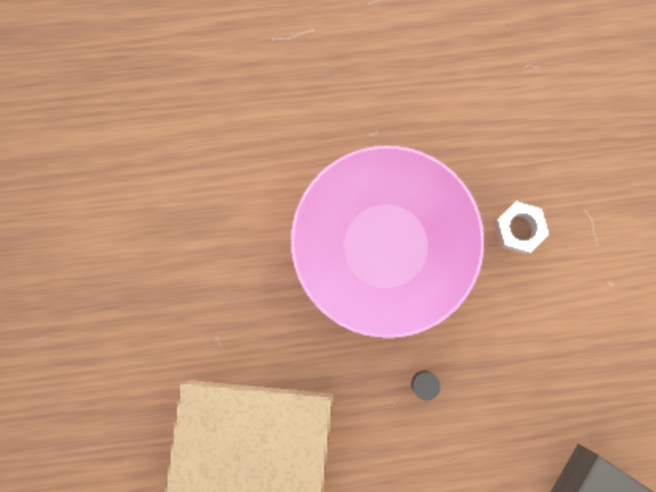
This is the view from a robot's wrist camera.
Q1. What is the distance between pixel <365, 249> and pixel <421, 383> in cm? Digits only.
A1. 8.1

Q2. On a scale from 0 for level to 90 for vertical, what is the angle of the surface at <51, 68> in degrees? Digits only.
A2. 0

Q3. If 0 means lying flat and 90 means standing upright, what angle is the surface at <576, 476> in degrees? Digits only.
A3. 90

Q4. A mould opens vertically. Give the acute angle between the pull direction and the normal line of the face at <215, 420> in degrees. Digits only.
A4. 0

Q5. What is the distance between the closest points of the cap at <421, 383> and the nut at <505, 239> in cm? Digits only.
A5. 8.2

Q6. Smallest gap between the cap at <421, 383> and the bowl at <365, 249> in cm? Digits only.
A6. 2.8

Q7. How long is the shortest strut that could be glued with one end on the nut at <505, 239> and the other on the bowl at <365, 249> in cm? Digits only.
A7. 2.2

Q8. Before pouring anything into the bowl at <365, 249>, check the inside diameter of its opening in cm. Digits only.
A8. 9.9

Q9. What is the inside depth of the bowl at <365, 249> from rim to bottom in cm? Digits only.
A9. 3.0

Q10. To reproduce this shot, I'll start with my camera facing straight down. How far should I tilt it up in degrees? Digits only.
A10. 7

